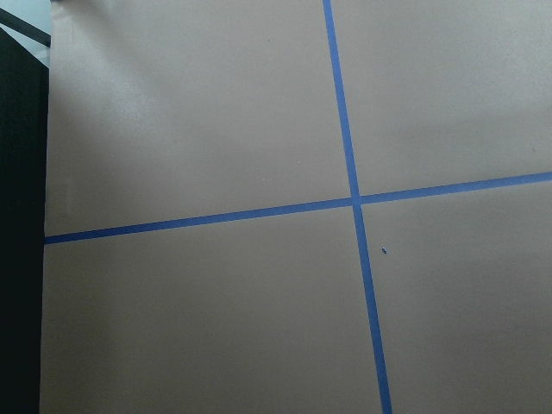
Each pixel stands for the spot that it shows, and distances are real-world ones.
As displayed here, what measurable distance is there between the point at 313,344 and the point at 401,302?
4.18 inches

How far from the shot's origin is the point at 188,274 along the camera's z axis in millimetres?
475

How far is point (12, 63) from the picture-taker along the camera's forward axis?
0.522m

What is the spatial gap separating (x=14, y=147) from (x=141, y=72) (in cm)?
18.8

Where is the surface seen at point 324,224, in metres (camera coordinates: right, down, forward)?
(0.056, 0.018, 0.466)

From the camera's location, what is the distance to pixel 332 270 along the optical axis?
1.487ft

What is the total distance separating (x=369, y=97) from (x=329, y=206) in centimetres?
14.6

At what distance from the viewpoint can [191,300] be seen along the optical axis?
46.8 centimetres

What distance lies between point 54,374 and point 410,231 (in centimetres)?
44.5

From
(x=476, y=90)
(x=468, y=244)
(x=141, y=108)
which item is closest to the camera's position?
(x=468, y=244)

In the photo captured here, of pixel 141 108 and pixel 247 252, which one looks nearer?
pixel 247 252

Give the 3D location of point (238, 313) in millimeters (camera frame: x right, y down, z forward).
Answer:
(-43, 119, 457)

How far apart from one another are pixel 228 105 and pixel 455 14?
1.010 ft

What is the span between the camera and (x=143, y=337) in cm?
46.6

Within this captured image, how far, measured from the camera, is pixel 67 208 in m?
0.515

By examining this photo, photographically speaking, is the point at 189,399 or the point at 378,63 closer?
the point at 189,399

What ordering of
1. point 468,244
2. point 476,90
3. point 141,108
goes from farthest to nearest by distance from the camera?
1. point 141,108
2. point 476,90
3. point 468,244

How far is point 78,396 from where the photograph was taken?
1.515ft

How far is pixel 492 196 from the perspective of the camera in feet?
1.467

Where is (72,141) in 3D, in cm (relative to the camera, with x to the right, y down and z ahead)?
(-27.3, -9.0, 53.6)

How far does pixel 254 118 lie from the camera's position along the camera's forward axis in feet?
1.664

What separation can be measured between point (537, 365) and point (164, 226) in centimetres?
43.4

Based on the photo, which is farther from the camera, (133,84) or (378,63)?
(133,84)
